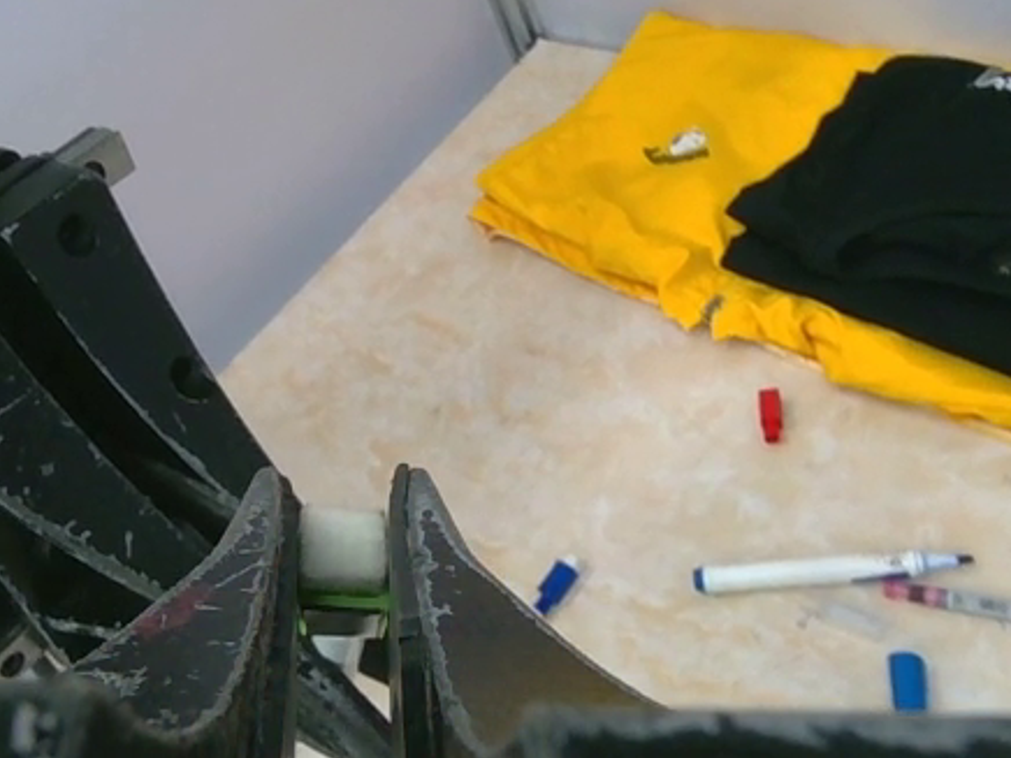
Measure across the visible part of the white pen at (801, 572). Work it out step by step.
Real size ~ 13.9 cm
Edge pixels: (694, 581), (971, 560)
Apparent size = sqrt((971 - 694)**2 + (581 - 560)**2) = 278 px
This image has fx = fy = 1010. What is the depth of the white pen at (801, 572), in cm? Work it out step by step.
Depth = focal length * real size / apparent size = 1010 * 13.9 / 278 = 50.5 cm
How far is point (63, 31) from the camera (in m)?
0.732
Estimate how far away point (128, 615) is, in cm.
18.7
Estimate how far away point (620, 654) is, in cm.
56.3
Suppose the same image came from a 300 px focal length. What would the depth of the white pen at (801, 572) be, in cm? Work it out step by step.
Depth = focal length * real size / apparent size = 300 * 13.9 / 278 = 15.0 cm
